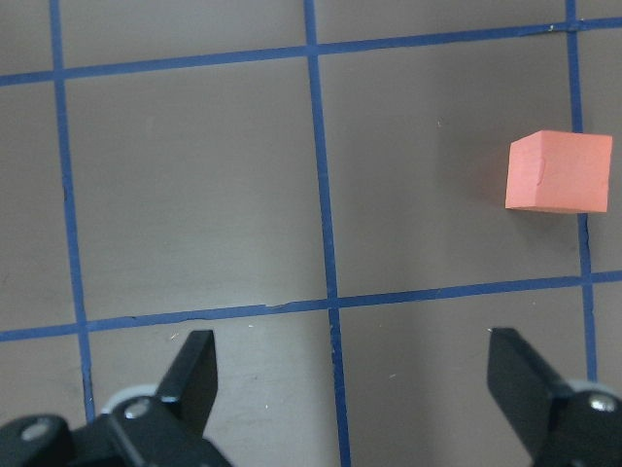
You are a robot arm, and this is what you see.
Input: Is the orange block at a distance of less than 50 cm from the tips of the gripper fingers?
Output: Yes.
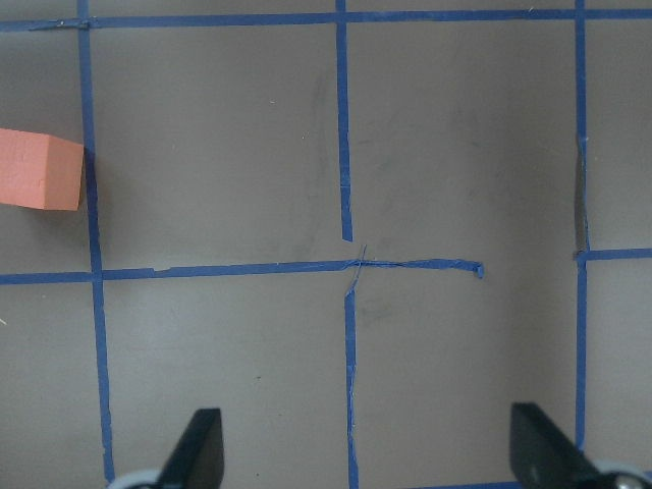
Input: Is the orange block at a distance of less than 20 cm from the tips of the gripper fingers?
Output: No.
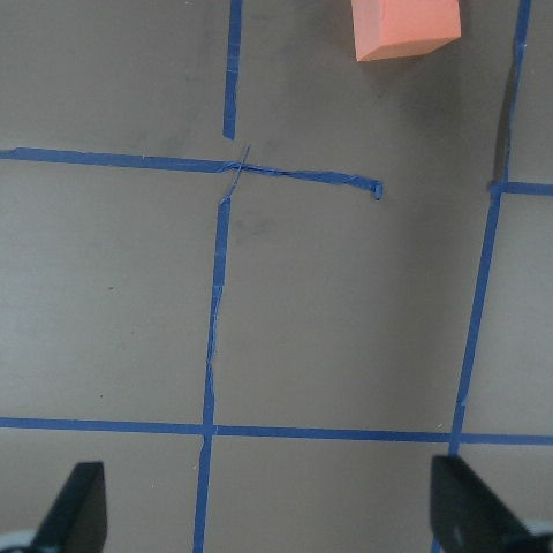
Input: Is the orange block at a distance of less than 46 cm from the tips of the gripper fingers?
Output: Yes.
